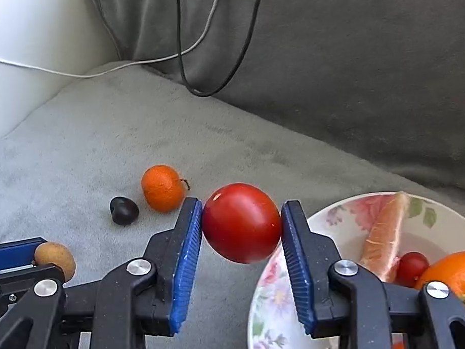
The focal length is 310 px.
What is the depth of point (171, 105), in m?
0.34
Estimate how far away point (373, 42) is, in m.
0.22
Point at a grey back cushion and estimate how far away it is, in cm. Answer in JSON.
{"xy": [454, 64], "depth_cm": 18.3}
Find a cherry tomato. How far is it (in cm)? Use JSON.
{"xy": [414, 263], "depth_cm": 16.7}
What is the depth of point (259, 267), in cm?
20.3
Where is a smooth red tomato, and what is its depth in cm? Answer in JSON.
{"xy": [240, 217], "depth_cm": 11.1}
